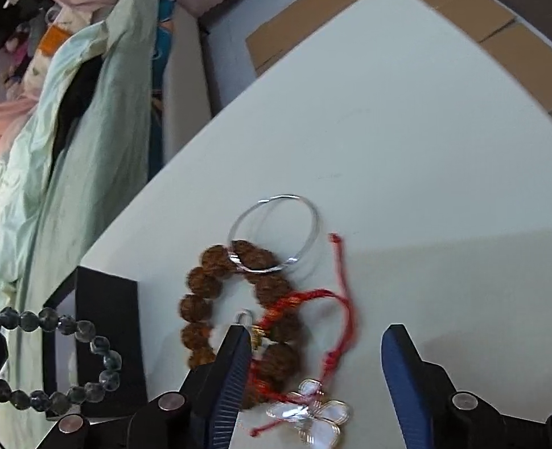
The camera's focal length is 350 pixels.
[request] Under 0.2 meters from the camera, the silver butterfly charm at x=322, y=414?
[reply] yep
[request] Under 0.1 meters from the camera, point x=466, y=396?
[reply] yep
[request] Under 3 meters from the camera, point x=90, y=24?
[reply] yep
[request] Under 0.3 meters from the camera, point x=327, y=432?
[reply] yep
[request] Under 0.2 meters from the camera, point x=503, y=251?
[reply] yep
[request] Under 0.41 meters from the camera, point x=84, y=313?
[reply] yep
